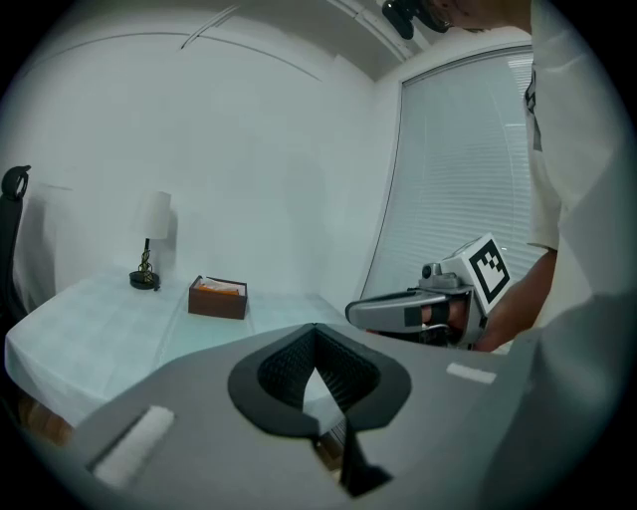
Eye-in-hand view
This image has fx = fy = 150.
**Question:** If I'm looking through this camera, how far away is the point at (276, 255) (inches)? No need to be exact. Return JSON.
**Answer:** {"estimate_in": 31}

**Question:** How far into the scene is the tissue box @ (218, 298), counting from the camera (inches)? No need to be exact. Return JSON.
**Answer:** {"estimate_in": 17}

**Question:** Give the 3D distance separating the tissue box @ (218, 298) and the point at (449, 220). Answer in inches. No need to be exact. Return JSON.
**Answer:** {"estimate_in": 35}

